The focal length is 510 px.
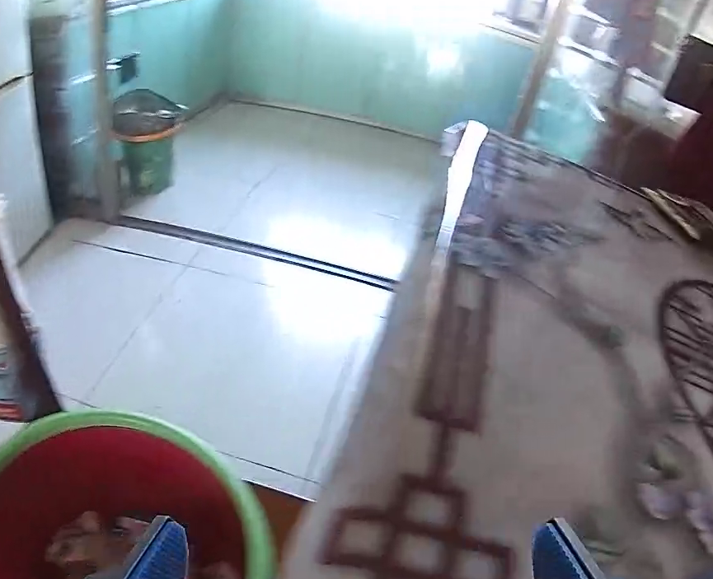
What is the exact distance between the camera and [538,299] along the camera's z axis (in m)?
0.43

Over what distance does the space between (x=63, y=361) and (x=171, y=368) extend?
31.2cm

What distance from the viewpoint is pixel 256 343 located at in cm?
134.8

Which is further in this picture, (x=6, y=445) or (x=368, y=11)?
(x=368, y=11)

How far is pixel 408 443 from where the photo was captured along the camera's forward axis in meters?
0.29

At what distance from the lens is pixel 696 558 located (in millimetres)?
249

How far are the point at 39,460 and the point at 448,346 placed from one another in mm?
330

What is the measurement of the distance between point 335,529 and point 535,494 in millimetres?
124

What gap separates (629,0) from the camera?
863 mm

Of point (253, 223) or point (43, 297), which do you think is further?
point (253, 223)

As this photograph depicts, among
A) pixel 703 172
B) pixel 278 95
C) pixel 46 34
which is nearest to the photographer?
pixel 703 172

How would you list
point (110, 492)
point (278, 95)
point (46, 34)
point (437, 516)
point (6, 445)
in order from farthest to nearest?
1. point (278, 95)
2. point (46, 34)
3. point (110, 492)
4. point (6, 445)
5. point (437, 516)

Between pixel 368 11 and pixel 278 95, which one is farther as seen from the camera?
pixel 278 95

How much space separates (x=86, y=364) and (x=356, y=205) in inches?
46.67

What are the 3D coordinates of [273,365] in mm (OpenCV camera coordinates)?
(-217, 194, 1296)

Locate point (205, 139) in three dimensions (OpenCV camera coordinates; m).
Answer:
(-0.714, -0.746, 2.308)

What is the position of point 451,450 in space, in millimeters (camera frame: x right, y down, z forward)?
(58, 96, 290)

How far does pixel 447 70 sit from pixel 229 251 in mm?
1548

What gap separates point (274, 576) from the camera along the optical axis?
0.28 m

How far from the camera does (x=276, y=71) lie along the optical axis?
263.3 cm

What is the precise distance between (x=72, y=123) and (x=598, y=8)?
5.236 feet

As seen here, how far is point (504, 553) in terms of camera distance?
0.24 meters

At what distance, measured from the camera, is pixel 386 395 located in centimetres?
32.6
